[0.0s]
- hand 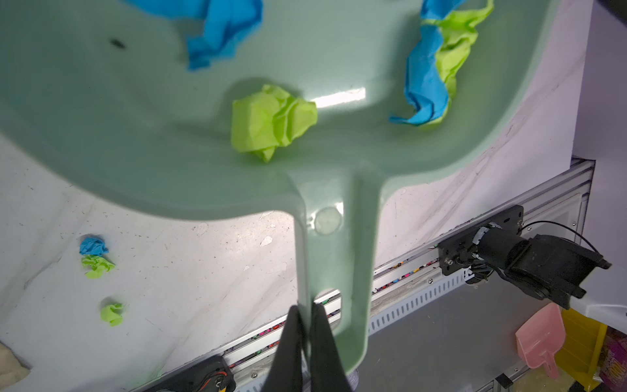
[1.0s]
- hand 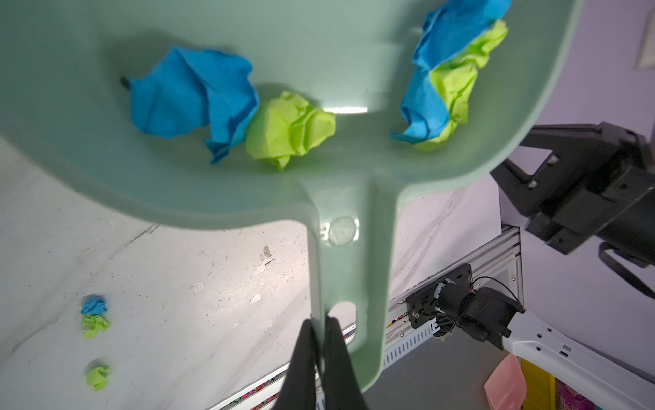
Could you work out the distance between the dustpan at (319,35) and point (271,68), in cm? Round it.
2 cm
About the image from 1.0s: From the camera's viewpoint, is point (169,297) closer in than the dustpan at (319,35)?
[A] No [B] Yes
A
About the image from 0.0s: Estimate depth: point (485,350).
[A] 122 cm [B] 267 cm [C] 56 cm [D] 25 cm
C
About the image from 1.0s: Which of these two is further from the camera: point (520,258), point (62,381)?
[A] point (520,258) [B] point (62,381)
A
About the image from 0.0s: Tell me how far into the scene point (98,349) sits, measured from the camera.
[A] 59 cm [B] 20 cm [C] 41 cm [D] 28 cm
D
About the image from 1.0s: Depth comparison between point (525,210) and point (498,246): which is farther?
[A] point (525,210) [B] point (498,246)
B
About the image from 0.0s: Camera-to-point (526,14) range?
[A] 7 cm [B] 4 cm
A
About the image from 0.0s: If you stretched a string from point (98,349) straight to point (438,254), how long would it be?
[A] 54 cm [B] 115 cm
A
